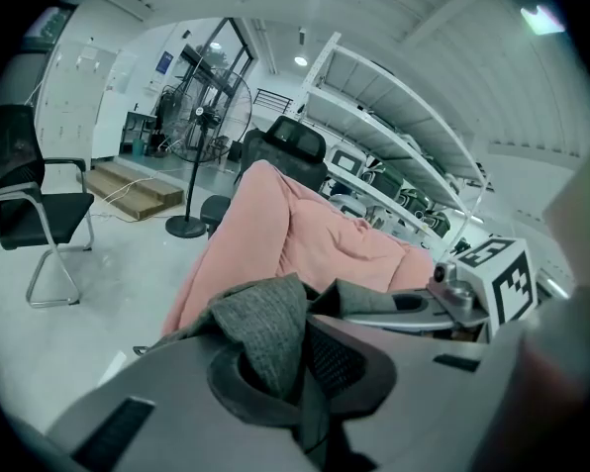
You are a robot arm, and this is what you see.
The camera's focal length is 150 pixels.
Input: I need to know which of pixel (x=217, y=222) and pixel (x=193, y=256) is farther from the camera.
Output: pixel (x=193, y=256)
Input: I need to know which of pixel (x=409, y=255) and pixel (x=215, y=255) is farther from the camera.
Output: pixel (x=409, y=255)
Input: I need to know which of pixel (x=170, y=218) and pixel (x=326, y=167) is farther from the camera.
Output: pixel (x=170, y=218)
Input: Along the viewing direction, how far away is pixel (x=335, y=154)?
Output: 1.123m
